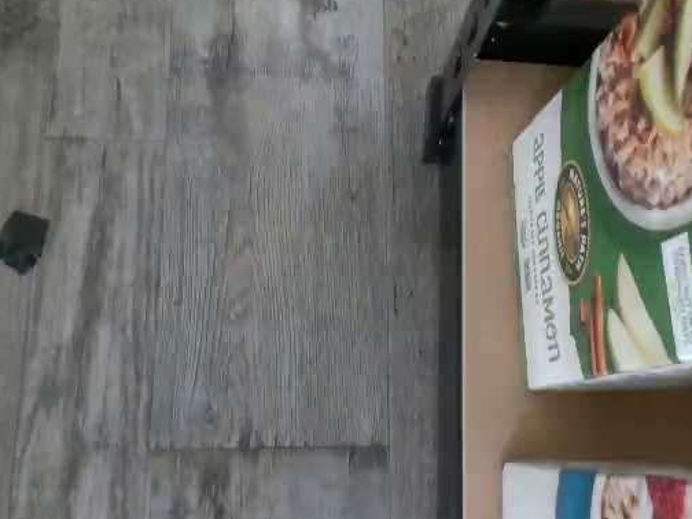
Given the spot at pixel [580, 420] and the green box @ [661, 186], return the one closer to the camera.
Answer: The green box @ [661, 186]
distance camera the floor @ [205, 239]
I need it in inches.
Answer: About 19.2 in
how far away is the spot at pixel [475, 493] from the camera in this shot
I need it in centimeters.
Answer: About 38.8 cm
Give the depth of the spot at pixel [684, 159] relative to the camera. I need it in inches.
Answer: About 9.5 in
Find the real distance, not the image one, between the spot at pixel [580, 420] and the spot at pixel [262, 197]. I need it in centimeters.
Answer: About 22.3 cm
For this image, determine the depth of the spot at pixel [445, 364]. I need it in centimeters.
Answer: About 44.9 cm
